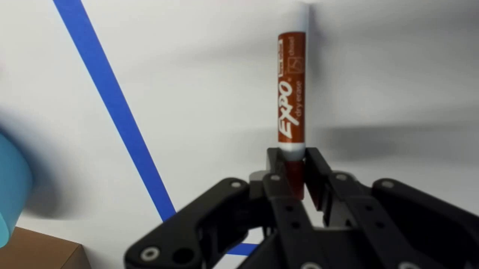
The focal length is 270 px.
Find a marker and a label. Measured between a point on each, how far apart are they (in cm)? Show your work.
Marker: pixel (293, 19), depth ≈ 15.4 cm
Label: pixel (292, 40), depth ≈ 15.5 cm
Offset across the image ≈ 1.1 cm
Depth offset = 15.5 - 15.4 = 0.1 cm
Distance = √(offset across the image² + depth offset²) = √(1.1² + 0.1²) = 1.1 cm
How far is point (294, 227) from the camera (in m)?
0.087
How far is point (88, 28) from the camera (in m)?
0.204
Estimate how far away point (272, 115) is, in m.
0.212
